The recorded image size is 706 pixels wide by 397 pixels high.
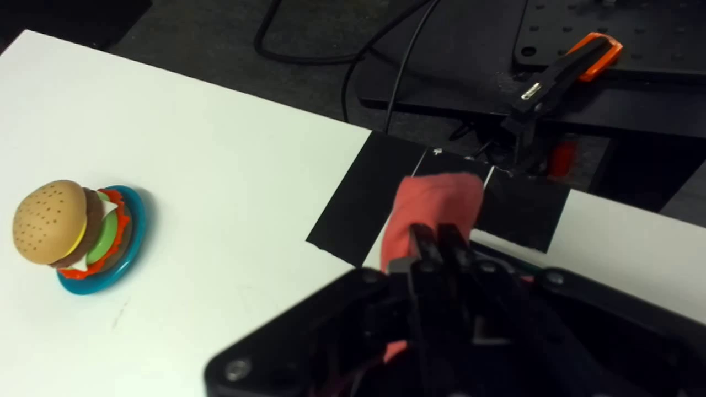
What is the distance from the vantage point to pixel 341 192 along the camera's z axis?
31.4cm

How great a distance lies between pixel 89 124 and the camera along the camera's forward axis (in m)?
0.448

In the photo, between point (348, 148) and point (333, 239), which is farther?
point (348, 148)

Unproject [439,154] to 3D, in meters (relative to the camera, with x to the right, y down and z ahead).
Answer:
(0.064, -0.035, 0.306)

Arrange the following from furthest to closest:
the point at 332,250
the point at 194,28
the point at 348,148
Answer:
the point at 194,28 > the point at 348,148 > the point at 332,250

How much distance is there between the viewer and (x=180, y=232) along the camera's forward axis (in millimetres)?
346

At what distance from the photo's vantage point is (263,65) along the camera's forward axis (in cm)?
150.9

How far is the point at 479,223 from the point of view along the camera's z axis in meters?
0.273

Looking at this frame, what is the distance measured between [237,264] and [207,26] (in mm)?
1690

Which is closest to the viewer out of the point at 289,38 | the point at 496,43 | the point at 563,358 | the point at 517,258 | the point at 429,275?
the point at 563,358

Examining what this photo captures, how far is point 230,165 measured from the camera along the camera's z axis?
360mm

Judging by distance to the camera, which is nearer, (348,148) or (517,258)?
(517,258)

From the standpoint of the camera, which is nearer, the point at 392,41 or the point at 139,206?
the point at 139,206

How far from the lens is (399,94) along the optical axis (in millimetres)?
399

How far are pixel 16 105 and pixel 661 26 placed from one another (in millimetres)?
691

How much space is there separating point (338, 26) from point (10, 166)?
126.2cm

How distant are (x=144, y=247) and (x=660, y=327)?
359 mm

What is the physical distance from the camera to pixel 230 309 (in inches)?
11.84

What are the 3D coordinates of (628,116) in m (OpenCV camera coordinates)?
(0.218, -0.067, 0.323)

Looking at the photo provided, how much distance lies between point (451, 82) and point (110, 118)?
1.188 ft

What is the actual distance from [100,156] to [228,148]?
15.5 cm

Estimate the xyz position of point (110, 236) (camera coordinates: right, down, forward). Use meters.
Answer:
(-0.199, 0.030, 0.329)

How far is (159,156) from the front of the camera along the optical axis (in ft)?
1.286
